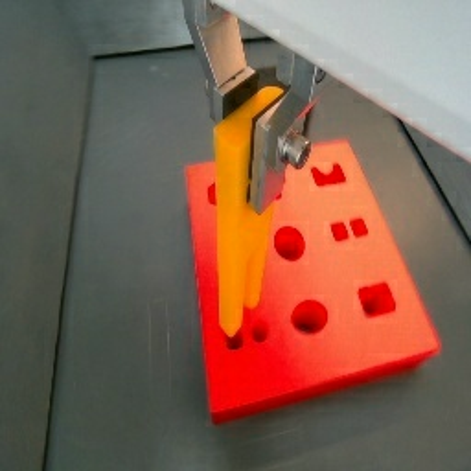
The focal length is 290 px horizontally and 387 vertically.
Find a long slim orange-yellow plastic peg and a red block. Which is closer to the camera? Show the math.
Long slim orange-yellow plastic peg: pixel (243, 234), depth: about 15.8 cm
Red block: pixel (332, 313), depth: about 29.2 cm
Comparison: 15.8 < 29.2
Closer to the camera: long slim orange-yellow plastic peg
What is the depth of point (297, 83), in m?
0.103
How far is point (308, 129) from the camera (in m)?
0.481
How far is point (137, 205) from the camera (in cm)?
41.2
